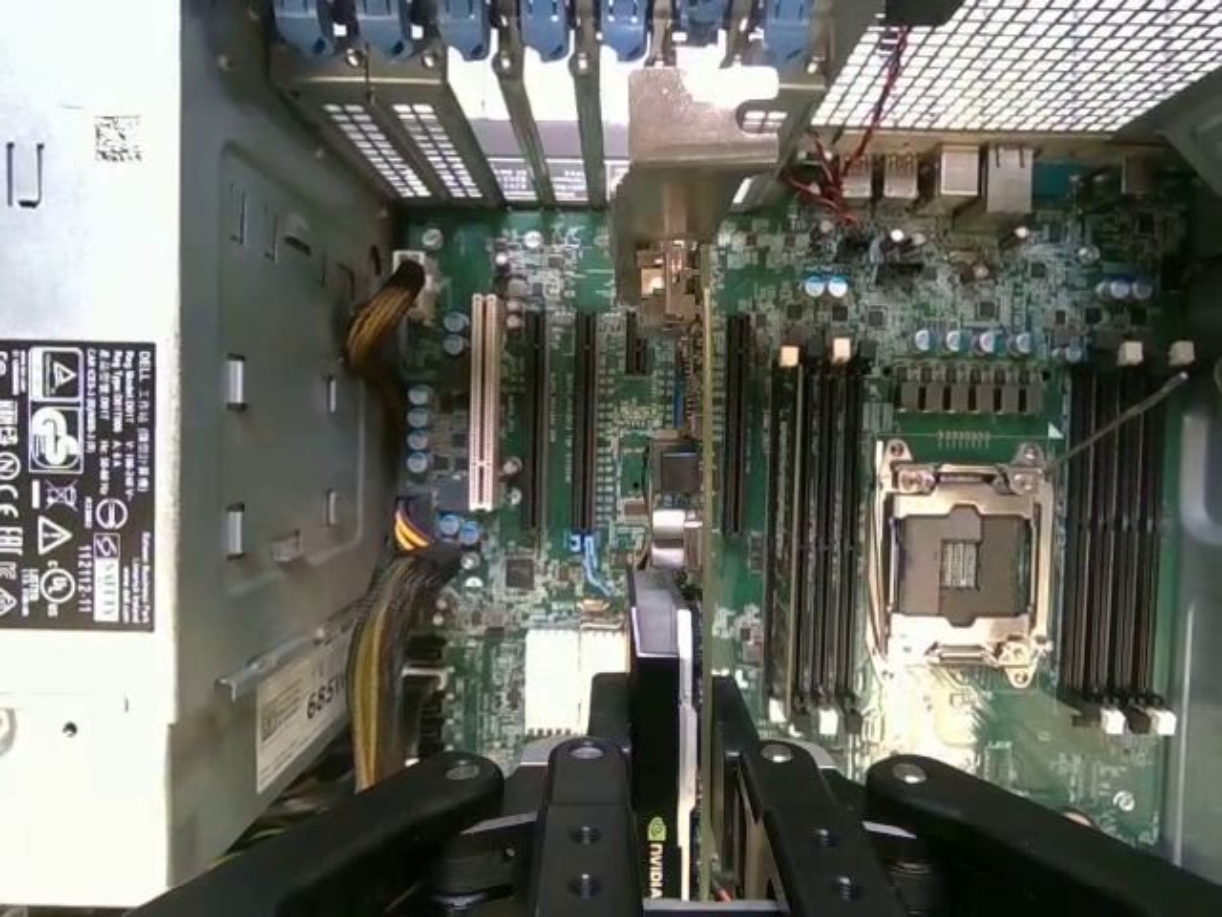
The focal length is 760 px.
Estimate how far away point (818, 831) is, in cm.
9.0
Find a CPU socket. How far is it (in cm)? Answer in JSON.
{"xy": [961, 558], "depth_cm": 31.0}
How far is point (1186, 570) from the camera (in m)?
0.306
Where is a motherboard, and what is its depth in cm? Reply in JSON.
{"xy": [930, 581], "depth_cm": 31.0}
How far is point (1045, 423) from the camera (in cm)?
30.9
